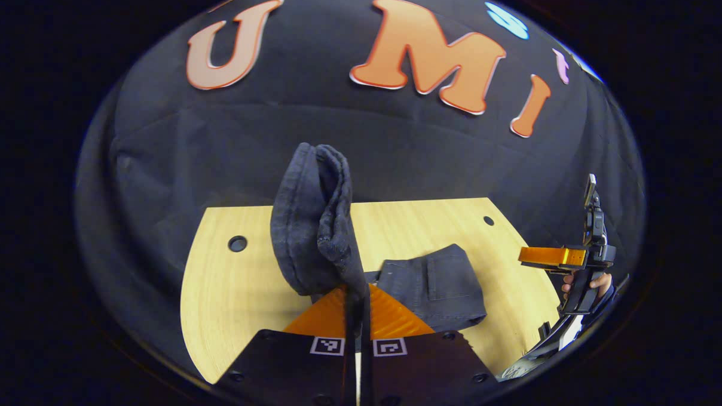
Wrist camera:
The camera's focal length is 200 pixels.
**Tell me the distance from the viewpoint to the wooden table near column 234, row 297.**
approximately 0.315 m

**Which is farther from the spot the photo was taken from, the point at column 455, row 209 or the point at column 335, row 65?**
the point at column 455, row 209

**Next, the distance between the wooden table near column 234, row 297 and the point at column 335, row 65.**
approximately 0.611 m

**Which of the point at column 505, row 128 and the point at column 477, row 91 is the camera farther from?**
the point at column 505, row 128

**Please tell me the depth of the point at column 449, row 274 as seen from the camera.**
approximately 0.374 m

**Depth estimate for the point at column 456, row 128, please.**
approximately 0.450 m

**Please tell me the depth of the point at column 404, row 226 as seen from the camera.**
approximately 0.595 m

